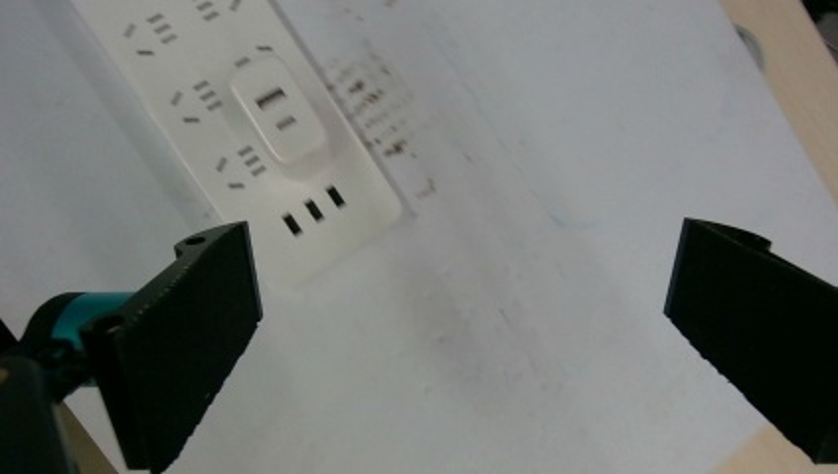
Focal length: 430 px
Operator: how long is the charger actually, not in the image
Robot: approx. 2.2 in
Operator: From this photo, how wide is the charger?
Robot: approx. 1.2 in
Operator: Compute the depth of the strip in camera coordinates.
Robot: approx. 8.9 in
